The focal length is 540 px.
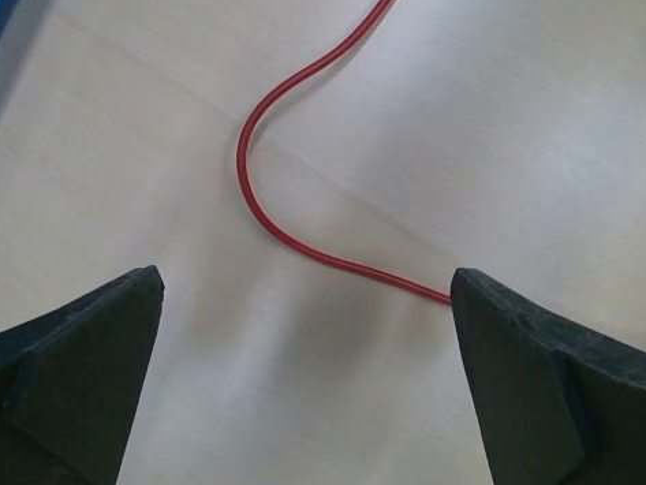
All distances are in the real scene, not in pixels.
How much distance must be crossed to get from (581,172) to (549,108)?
0.025 metres

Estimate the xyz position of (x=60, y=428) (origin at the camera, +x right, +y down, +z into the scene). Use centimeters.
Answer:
(-4.7, 3.3, 9.7)

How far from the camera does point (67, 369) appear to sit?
9.9cm

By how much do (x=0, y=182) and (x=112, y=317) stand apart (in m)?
0.110

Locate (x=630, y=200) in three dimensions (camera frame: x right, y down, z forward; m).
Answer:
(0.110, -0.015, 0.188)

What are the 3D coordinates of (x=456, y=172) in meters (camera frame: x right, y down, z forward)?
(0.048, -0.025, 0.189)

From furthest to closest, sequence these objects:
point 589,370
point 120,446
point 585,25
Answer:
point 585,25 > point 120,446 > point 589,370

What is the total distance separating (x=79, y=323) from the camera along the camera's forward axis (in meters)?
0.104

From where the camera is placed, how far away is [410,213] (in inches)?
7.52

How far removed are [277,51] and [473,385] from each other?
128 mm

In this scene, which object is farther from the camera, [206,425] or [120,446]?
[206,425]

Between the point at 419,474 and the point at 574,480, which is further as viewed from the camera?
the point at 419,474

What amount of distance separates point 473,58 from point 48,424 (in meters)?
0.168

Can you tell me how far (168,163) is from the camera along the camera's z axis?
192mm

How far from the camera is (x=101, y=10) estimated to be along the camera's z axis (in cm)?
18.8

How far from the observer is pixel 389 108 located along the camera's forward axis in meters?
0.188

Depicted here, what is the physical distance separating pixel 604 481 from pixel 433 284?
0.122 metres

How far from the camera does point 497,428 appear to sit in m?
0.115

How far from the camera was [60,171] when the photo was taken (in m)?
0.193

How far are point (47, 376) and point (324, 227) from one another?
0.115 meters

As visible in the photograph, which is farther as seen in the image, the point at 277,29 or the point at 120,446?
the point at 277,29

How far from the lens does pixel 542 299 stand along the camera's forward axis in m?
0.192

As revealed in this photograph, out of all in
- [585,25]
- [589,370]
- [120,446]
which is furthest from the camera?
[585,25]
